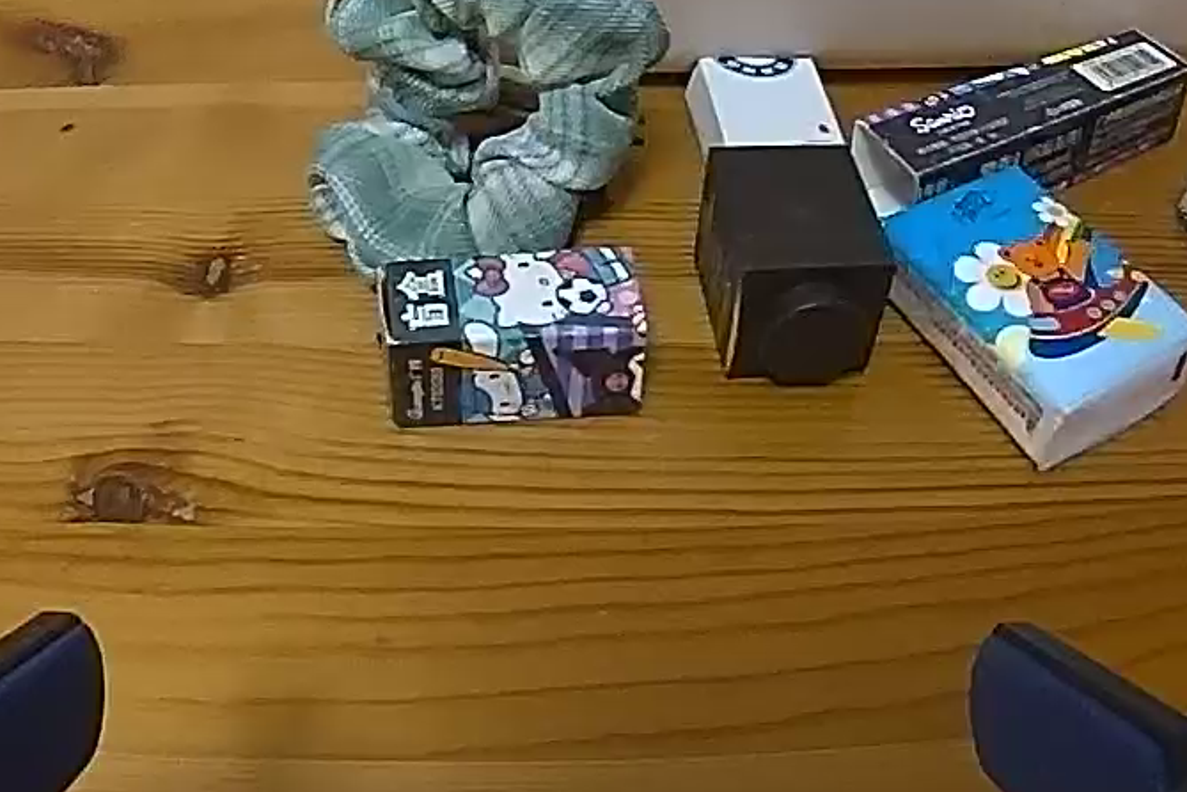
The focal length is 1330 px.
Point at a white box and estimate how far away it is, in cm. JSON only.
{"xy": [760, 93], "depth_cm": 33.2}
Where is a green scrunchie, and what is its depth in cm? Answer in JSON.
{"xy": [485, 110], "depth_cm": 30.3}
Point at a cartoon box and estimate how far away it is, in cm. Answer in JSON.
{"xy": [515, 332], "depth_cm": 25.6}
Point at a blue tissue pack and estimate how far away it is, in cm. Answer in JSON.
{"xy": [1047, 297], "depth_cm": 27.2}
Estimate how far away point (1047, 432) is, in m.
0.257
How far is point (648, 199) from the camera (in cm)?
32.4
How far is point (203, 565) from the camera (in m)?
0.243
